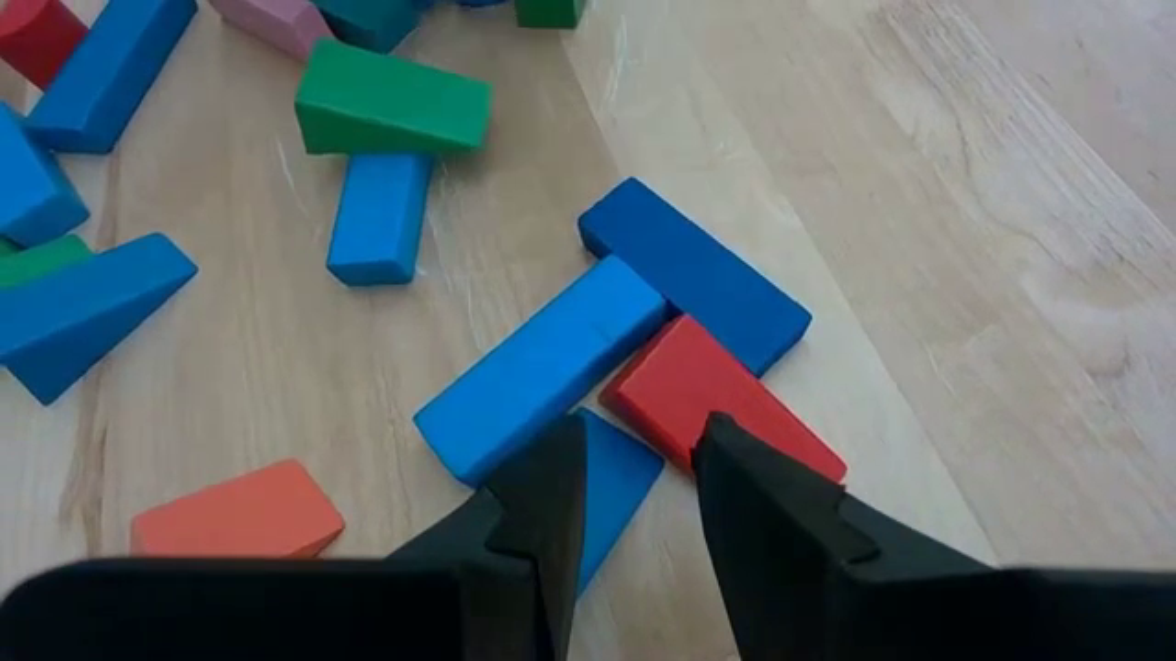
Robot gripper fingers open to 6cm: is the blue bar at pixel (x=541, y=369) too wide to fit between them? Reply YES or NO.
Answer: NO
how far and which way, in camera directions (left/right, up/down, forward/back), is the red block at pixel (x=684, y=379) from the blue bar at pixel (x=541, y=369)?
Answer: right by 3.7cm / down by 0.2cm / back by 1.4cm
